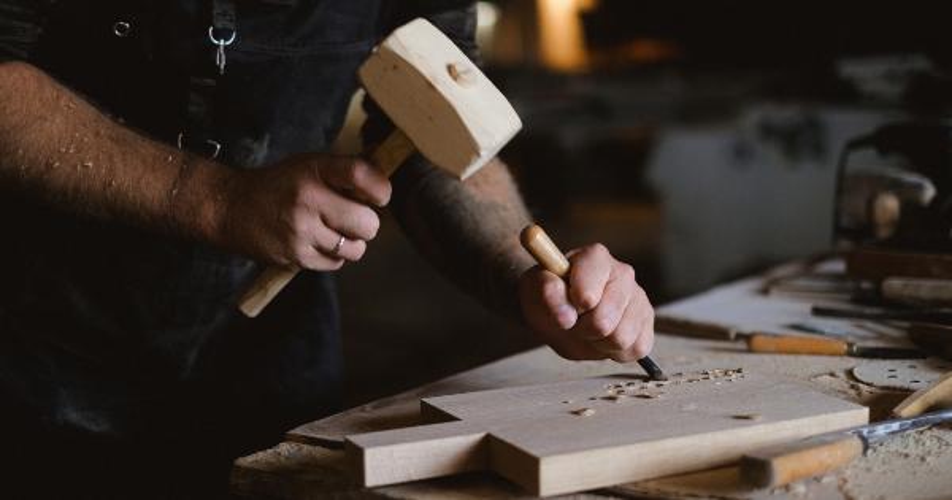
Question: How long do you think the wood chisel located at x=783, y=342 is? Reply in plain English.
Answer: Based on the photo, the length of the wood chisel located at x=783, y=342 is estimated at 0.25 m.

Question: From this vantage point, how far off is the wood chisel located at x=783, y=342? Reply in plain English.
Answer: The z-distance from the camera to the wood chisel located at x=783, y=342 is 1.55 m.

